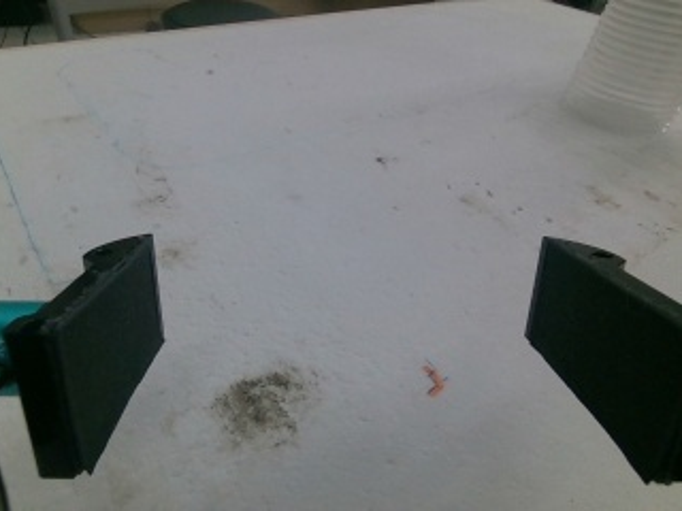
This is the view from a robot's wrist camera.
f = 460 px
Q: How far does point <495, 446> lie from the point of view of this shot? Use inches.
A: Point <495, 446> sits about 5.4 inches away.
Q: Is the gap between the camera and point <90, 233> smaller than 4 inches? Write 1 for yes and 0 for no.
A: 0
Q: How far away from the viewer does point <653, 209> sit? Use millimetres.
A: I'd estimate 251 millimetres.
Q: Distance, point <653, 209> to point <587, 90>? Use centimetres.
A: It's about 11.4 centimetres.
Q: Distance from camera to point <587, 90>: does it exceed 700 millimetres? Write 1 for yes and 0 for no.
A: 0
